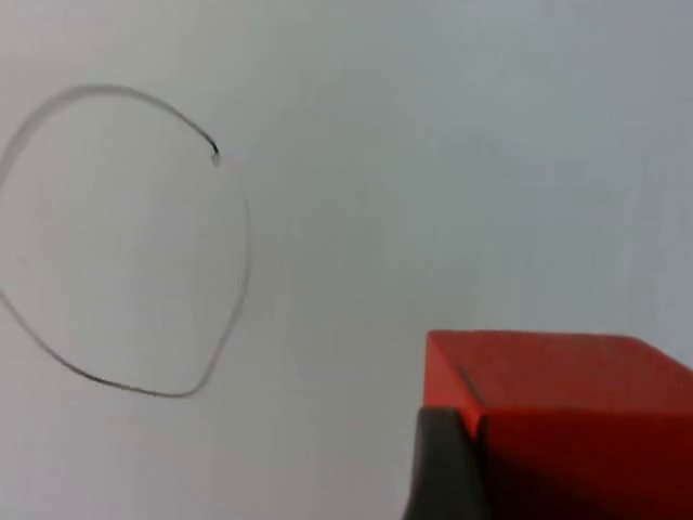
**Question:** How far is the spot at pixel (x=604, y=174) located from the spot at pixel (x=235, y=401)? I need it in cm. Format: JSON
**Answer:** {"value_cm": 17.1}

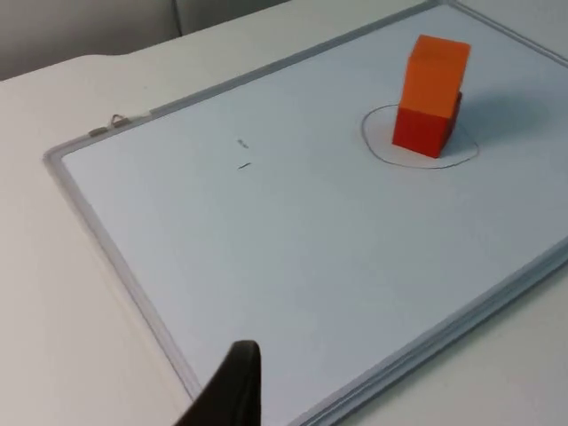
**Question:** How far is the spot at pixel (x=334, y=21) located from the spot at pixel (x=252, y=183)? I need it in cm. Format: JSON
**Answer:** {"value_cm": 34.0}

